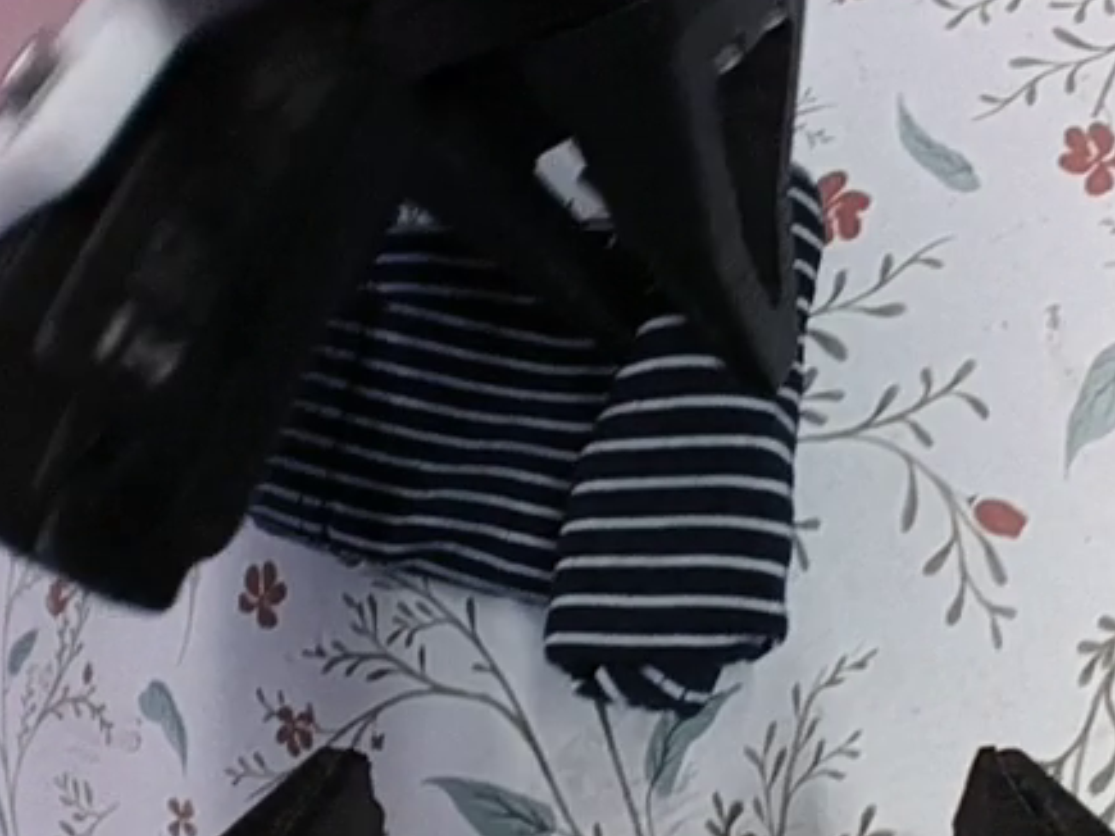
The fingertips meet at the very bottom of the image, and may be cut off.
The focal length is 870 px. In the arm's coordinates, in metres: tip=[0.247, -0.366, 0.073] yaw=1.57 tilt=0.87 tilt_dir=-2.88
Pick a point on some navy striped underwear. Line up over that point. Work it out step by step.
Navy striped underwear: pixel (465, 442)
Going straight down, the gripper lands at: (775, 760)
Offset right in the picture ≈ -0.063 m
Offset up in the picture ≈ 0.066 m
Picture right, in the arm's axes = (cos(yaw), sin(yaw)) = (cos(1.57), sin(1.57)) = (0.001, 1.000)
Picture up, in the arm's axes = (-sin(yaw), cos(yaw)) = (-1.000, 0.001)
Move = offset right * picture right + offset up * picture up = -0.063 * (0.001, 1.000) + 0.066 * (-1.000, 0.001) = (-0.066, -0.063) m
Goal = tip + move = (0.247, -0.366) + (-0.066, -0.063) = (0.181, -0.429) m
Length of the move = sqrt((-0.066)^2 + (-0.063)^2) = 0.091 m
Already lined up (within 0.02 m)? 0.091 >= 0.02, so no
